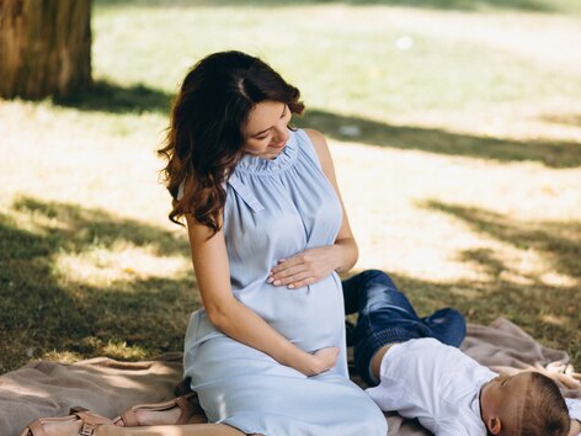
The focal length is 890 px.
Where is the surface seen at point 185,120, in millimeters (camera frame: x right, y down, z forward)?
(-380, -354, 3216)

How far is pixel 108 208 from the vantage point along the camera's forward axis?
19.3 ft

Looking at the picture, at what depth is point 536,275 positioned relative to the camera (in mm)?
5339

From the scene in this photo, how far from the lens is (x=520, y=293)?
16.7 ft

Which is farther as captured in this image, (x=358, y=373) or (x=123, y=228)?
(x=123, y=228)

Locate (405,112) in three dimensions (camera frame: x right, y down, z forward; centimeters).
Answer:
(115, -105, 885)

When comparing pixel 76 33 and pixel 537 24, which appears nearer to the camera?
pixel 76 33

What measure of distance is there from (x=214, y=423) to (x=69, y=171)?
3710 mm

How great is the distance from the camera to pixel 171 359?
4.09 m

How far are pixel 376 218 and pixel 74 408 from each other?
3168 millimetres

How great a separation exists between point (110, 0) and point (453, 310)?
10.2 meters

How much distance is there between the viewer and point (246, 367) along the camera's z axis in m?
3.21

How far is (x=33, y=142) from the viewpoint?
693cm

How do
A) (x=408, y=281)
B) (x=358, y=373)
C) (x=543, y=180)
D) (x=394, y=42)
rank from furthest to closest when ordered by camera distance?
(x=394, y=42)
(x=543, y=180)
(x=408, y=281)
(x=358, y=373)

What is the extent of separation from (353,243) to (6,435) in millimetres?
1533

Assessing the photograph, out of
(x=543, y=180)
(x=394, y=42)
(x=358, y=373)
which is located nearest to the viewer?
(x=358, y=373)

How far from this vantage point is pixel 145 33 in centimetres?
1104

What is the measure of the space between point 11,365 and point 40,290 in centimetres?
75

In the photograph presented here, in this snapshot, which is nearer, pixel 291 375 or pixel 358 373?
pixel 291 375

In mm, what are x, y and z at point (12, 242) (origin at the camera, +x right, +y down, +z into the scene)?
(-1609, 140, 5178)

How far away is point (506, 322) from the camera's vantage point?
14.9 feet

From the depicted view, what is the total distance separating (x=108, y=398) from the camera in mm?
3606

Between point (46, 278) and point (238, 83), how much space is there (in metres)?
2.18
